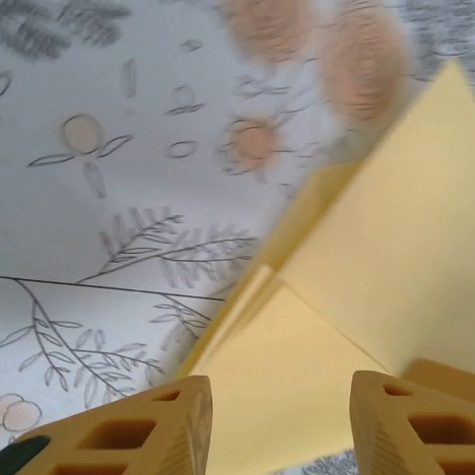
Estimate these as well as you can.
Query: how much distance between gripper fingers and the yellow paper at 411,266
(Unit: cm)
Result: ~8.8 cm
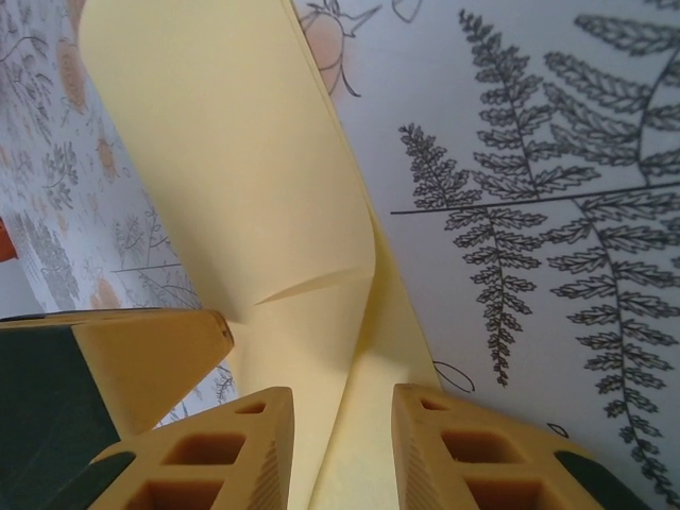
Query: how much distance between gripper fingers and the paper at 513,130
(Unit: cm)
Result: ~6.6 cm
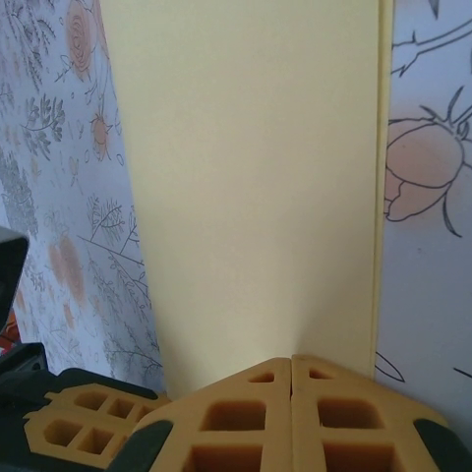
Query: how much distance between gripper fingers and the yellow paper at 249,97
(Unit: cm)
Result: ~6.6 cm
